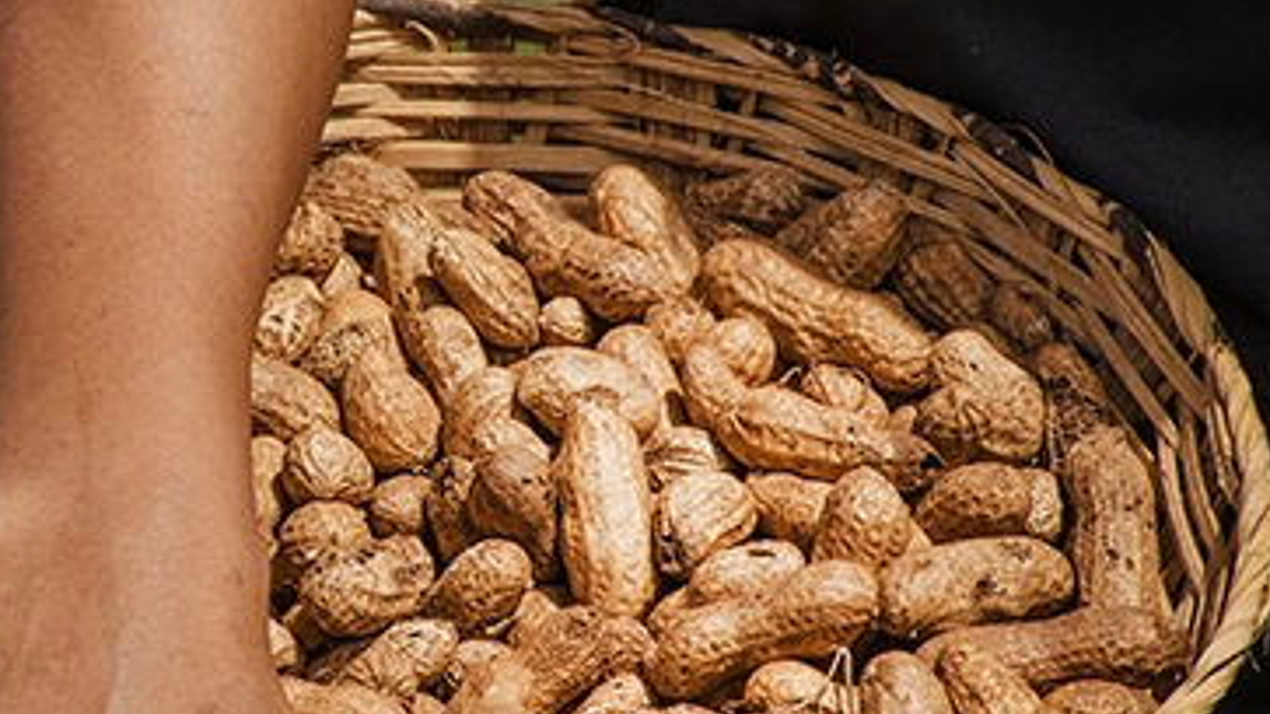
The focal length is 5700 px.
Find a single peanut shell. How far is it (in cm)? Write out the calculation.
Position in the image: (764, 628)
Endpoints: (655, 670), (869, 586)
Size in pixels = √((869 − 655)² + (670 − 586)²) = 230 px
Physical size ≈ 4.7 cm
Distance = focal length × physical size ÷ size in pixels = 5700 × 4.7 ÷ 230 = 116.5 cm
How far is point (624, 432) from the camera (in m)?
1.205
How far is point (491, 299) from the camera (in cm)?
122.9
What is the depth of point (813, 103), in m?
1.219
